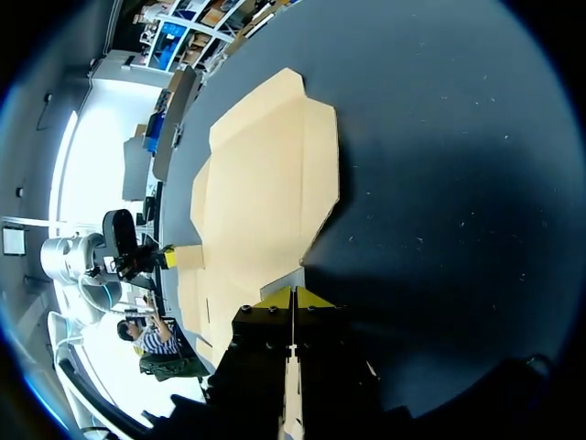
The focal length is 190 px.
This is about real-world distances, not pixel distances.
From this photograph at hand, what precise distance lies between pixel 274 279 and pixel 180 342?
187.9 centimetres

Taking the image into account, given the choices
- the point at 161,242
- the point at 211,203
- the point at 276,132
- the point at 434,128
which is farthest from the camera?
the point at 161,242

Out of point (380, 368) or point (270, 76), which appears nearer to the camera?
point (380, 368)

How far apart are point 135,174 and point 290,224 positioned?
3.083m

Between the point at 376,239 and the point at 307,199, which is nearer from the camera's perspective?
the point at 376,239

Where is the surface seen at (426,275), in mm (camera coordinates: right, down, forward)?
(65, 27, 77)

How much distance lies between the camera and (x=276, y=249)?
152 mm

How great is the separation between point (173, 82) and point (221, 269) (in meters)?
2.334

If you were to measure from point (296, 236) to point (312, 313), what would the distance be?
6.7 cm

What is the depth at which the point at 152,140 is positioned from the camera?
1511mm

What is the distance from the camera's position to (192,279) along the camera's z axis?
0.295 metres

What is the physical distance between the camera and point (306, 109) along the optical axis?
0.138 m

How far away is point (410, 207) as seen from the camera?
86 mm

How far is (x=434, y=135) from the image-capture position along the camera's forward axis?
7.5 centimetres

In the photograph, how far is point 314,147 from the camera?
0.423 feet

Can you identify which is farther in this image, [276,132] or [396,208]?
[276,132]

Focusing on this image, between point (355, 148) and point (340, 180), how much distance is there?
23 mm

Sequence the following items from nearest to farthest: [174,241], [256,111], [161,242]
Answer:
[256,111] < [174,241] < [161,242]

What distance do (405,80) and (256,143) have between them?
5.87 inches

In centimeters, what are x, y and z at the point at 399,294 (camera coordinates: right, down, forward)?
(5.5, 3.9, 8.6)

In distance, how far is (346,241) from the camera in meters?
0.111

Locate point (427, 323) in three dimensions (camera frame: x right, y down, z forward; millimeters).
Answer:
(69, 53, 72)

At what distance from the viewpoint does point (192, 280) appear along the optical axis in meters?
0.295
